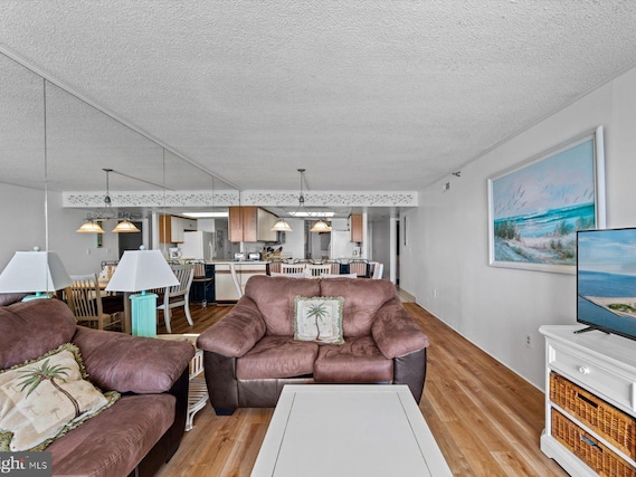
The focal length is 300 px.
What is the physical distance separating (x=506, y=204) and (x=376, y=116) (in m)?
1.62

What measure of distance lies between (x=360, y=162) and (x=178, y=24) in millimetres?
2849

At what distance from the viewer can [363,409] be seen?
154cm

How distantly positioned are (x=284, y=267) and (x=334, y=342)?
2074mm

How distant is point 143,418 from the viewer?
1.49m

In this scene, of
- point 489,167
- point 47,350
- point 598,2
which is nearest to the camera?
point 598,2

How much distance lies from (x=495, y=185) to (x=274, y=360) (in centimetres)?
282

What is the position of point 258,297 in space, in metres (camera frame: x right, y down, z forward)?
(-0.55, 0.56, 2.89)

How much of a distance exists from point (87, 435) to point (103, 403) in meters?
0.22

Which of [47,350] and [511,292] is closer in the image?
[47,350]

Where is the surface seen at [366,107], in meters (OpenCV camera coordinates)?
(0.39, -1.04, 2.40)

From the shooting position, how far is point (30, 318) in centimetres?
171

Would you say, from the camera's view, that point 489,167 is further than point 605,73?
Yes

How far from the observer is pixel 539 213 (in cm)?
252

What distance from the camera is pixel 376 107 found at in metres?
2.40

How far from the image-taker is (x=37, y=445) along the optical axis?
1.29 meters

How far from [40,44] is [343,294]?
8.50 feet

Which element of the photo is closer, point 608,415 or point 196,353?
point 608,415

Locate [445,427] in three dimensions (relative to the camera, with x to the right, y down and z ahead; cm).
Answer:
(88, 129, 204)

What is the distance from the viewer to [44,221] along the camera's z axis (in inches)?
88.2

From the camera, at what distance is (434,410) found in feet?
7.38

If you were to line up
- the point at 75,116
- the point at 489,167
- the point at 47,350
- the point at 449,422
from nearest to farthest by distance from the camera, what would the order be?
the point at 47,350
the point at 449,422
the point at 75,116
the point at 489,167

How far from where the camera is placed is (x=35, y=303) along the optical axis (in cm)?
181
